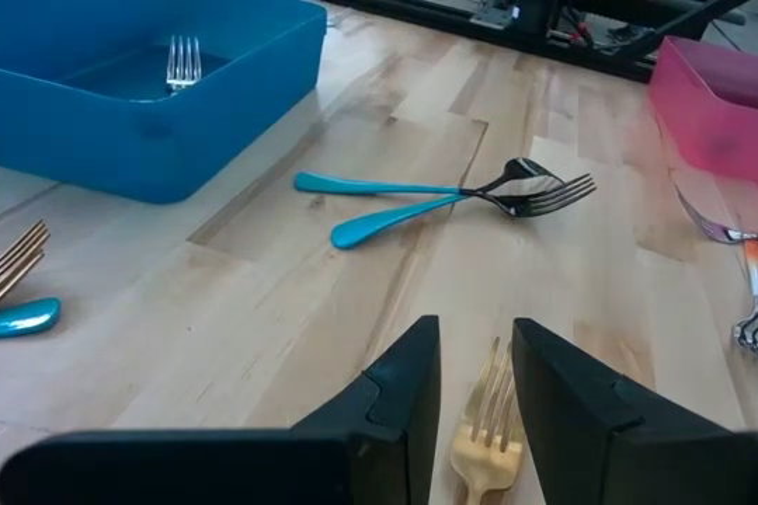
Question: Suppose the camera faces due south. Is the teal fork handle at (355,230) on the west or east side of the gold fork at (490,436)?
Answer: East.

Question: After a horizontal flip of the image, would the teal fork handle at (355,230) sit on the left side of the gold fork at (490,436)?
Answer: No.

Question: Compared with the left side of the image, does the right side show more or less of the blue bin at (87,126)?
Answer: Less.

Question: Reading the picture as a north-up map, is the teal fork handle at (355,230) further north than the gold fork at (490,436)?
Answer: Yes.

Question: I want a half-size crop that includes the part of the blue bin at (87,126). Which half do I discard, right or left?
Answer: Right.

